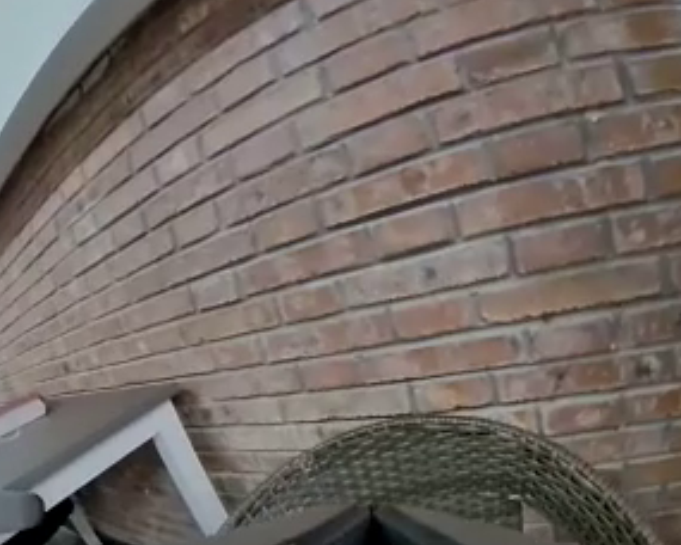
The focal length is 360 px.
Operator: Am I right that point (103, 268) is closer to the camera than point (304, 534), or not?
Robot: no
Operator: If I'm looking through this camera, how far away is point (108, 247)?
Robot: 757mm
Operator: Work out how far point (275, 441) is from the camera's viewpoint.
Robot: 644mm
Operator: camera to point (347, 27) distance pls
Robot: 468mm
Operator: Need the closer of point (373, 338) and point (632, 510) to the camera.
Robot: point (632, 510)
